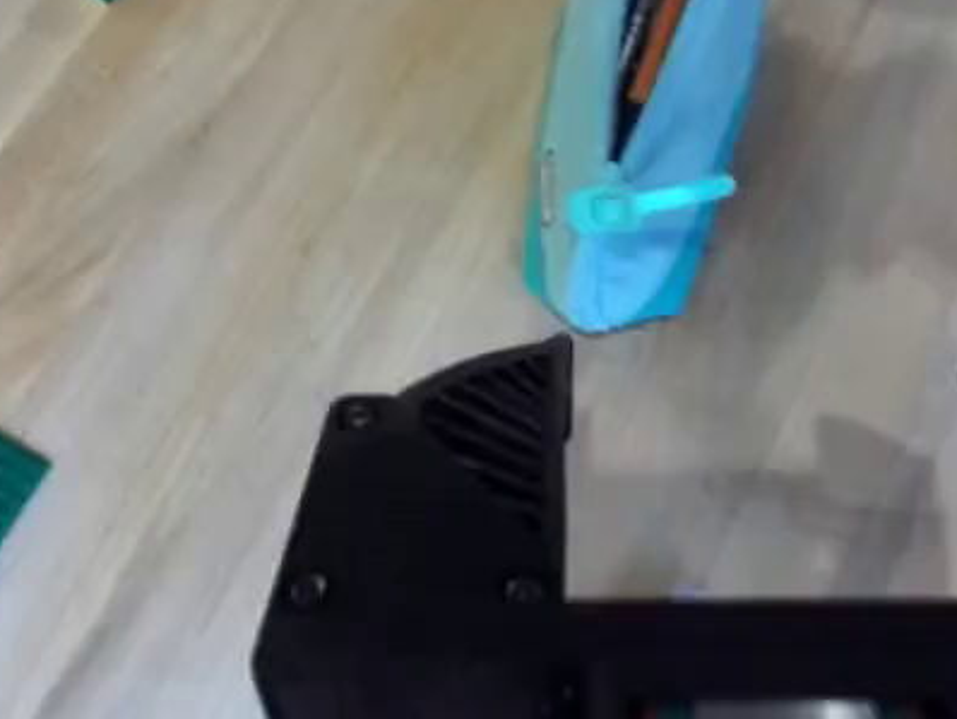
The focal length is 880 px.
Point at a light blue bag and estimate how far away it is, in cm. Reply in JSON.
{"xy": [619, 222], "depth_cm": 31.5}
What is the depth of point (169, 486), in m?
0.395
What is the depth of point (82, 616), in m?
0.382
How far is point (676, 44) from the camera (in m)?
0.335
